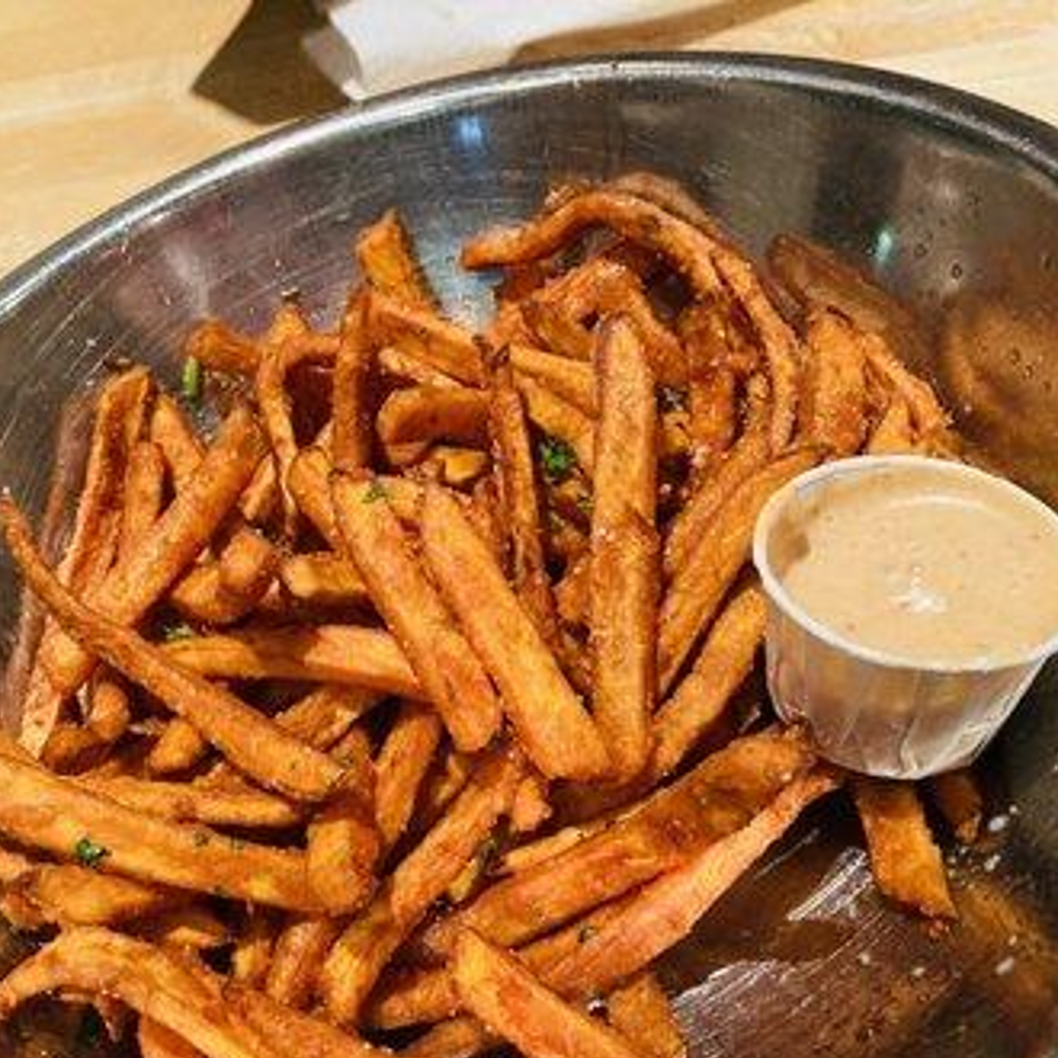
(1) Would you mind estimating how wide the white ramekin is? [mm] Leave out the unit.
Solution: 58
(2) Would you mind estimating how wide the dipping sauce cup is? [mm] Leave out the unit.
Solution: 60
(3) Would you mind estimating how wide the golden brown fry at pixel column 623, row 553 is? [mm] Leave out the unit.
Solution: 12
